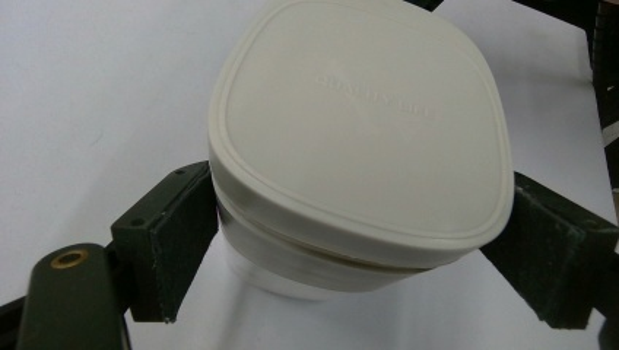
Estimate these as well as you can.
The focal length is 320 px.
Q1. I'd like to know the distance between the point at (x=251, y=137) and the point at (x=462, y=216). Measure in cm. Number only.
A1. 4.7

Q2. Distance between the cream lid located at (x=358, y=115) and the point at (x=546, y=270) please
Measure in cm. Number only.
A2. 5.5

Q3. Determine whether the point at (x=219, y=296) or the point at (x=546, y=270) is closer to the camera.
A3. point at (x=546, y=270)

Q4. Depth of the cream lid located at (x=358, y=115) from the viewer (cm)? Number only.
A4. 7.3

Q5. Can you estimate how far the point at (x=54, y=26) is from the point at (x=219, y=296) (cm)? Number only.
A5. 21.1

